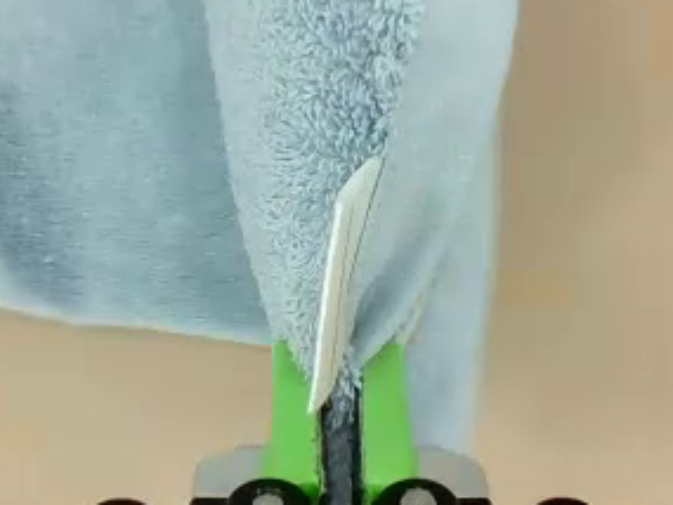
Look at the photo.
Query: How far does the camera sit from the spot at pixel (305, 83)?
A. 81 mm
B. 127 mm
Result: B.
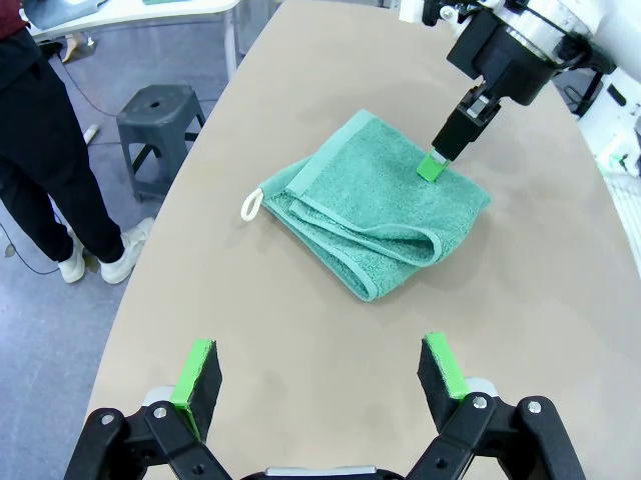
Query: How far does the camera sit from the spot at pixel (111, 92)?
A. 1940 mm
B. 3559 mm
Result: A.
